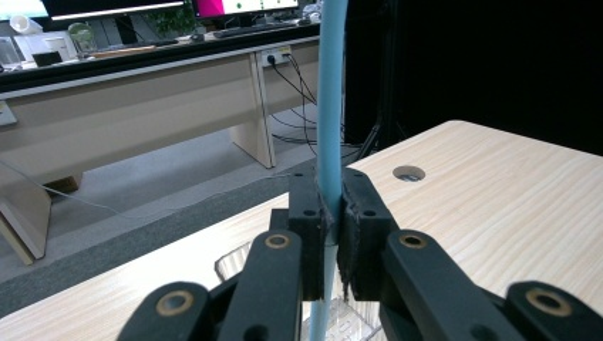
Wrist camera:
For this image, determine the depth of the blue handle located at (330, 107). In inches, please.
3.4 inches
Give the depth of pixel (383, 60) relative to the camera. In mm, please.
1426 millimeters
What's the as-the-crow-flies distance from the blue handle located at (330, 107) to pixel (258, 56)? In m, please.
1.595 meters
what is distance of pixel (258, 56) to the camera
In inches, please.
61.5 inches
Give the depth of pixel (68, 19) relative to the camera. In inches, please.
60.0 inches
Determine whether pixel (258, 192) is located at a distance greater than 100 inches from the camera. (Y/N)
N
